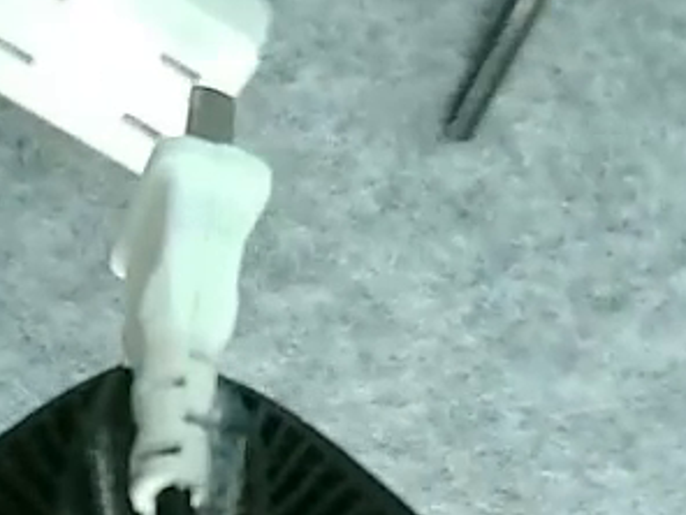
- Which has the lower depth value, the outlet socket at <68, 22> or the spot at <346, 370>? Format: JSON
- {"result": "outlet socket at <68, 22>"}
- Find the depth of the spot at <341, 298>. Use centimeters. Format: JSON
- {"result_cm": 19.3}
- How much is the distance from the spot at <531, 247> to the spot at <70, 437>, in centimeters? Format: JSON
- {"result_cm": 9.7}
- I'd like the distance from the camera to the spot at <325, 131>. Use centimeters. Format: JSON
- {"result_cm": 17.3}
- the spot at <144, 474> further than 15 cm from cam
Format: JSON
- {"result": false}
